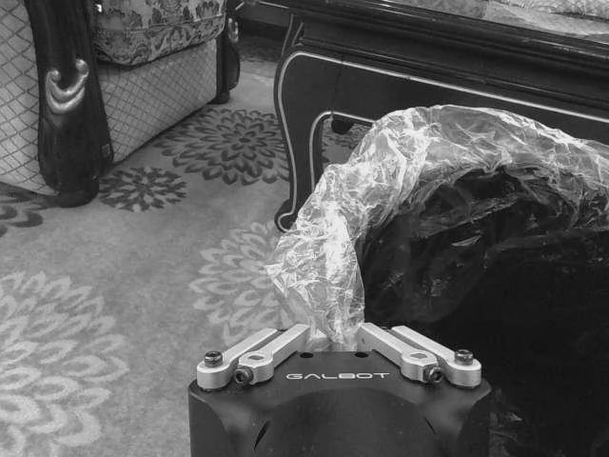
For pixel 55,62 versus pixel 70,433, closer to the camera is pixel 70,433.
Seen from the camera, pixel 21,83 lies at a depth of 688 millimetres.
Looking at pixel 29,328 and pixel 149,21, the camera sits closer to pixel 29,328.
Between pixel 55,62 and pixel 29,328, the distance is 491 millimetres.
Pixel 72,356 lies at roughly 589 millimetres from the camera.
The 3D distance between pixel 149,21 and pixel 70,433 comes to 837 millimetres.
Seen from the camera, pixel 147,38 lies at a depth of 869 millimetres.
